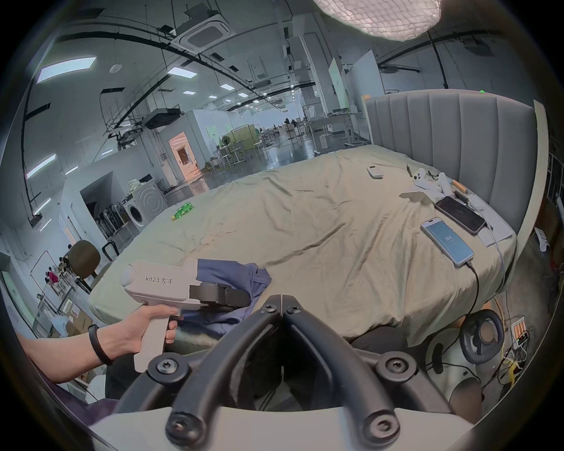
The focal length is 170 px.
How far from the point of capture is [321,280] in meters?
0.31

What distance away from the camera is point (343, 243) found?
0.38 m

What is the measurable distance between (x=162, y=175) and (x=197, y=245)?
7.86 m

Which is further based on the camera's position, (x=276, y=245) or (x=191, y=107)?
(x=191, y=107)

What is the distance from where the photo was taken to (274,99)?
18.555 feet

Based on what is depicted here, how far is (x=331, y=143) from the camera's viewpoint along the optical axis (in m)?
3.94

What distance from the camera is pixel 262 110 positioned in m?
5.90

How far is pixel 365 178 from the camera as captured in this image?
61.1 cm

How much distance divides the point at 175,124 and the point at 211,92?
83.13 inches

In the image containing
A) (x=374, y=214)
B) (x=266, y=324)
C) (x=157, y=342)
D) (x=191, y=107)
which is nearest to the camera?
(x=266, y=324)

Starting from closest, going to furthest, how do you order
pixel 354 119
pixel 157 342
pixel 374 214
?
1. pixel 157 342
2. pixel 374 214
3. pixel 354 119

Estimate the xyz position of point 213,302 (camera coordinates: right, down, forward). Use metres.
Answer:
(-0.102, 0.114, 0.218)

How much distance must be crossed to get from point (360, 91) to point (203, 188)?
179.99 inches

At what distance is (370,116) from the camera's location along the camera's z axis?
891 mm

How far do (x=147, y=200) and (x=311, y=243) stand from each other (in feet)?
10.03

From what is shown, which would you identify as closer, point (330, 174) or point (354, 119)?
point (330, 174)

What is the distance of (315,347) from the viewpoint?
0.06 metres

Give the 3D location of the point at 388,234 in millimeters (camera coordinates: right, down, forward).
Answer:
(253, 21, 347)

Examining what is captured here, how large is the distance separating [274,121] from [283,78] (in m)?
2.08

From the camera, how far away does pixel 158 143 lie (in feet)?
18.69

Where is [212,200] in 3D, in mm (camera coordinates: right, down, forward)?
(-447, -163, 1005)

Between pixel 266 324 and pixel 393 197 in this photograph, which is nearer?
pixel 266 324

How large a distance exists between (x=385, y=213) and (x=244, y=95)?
311.62 inches
